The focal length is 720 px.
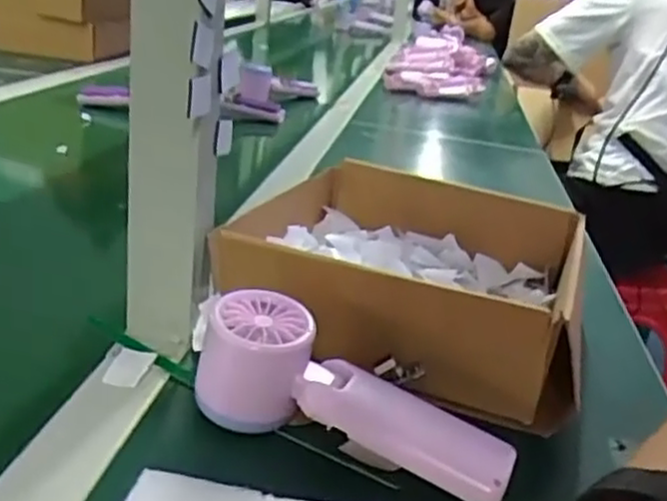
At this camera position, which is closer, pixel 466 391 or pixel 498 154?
pixel 466 391

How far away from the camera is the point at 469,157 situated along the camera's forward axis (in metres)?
1.000

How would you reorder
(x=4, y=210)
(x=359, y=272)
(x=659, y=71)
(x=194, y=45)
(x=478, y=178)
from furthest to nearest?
1. (x=659, y=71)
2. (x=478, y=178)
3. (x=4, y=210)
4. (x=359, y=272)
5. (x=194, y=45)

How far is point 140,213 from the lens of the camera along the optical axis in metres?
0.417

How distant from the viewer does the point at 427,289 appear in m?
0.393

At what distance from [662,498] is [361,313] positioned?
0.629 ft

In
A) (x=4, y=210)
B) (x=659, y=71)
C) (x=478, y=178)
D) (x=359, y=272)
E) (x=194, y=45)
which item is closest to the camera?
(x=194, y=45)

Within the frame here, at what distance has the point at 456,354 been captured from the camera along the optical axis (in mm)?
400

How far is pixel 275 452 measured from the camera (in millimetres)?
363

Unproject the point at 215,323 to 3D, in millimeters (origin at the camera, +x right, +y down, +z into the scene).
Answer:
(-59, 37, 363)

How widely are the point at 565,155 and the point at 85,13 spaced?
1164mm

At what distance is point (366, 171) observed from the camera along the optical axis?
1.931 ft

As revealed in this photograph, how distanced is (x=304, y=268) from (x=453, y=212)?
23.6cm

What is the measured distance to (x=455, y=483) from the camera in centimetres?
33.7

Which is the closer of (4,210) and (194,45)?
(194,45)

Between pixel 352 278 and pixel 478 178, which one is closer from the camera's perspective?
pixel 352 278

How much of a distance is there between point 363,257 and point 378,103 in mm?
882

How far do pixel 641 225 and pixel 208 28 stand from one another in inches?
46.58

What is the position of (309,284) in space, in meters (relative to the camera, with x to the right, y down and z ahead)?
(-0.014, 0.019, 0.411)

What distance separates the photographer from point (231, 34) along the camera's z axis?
191.7cm

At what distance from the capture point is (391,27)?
2.742 m

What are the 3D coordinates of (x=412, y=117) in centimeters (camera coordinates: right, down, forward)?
(15.7, -26.4, 141.9)

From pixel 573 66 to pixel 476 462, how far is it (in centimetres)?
131.1
